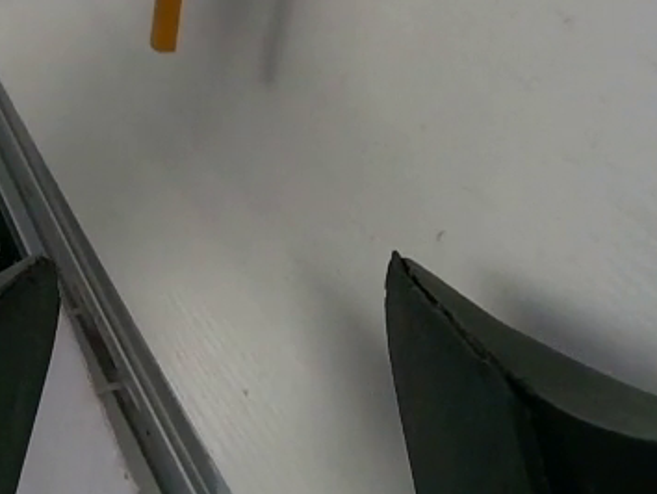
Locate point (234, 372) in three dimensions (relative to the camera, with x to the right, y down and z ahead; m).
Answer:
(-0.035, 0.046, 0.269)

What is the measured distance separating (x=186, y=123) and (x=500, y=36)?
141 mm

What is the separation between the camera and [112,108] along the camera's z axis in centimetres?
32.8

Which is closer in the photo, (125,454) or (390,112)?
(390,112)

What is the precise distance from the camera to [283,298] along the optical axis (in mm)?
248

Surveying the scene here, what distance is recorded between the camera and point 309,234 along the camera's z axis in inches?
9.35

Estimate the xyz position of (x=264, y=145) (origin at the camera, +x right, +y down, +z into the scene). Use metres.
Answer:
(-0.023, -0.035, 0.251)

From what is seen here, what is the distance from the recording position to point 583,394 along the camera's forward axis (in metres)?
0.085

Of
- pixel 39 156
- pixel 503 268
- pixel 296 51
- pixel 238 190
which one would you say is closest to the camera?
pixel 503 268

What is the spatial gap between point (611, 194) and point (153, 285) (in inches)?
7.81

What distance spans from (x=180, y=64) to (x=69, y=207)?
122 millimetres

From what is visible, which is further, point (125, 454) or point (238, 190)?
point (125, 454)

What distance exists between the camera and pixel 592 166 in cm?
17.0

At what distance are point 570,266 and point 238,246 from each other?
0.411 feet

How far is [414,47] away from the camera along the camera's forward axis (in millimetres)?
203

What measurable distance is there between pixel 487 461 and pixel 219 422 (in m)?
0.198

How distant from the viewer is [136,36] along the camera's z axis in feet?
1.018

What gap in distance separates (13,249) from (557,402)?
379 millimetres

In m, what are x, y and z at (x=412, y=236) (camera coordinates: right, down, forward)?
(0.023, -0.003, 0.207)

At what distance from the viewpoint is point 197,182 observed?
28.0 cm

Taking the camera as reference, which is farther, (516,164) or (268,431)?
(268,431)

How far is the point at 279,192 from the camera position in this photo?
0.246m

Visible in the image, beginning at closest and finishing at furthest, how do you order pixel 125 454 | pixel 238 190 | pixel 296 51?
pixel 296 51
pixel 238 190
pixel 125 454
